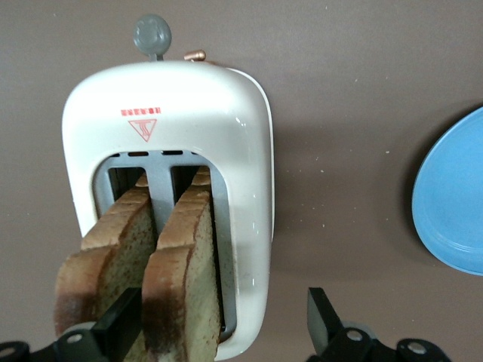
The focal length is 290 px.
Question: Which way should you move, and how far in each direction, so you point directly at the toaster near (x=189, y=98)? Don't use digits.
Answer: Left by two centimetres / up by eleven centimetres.

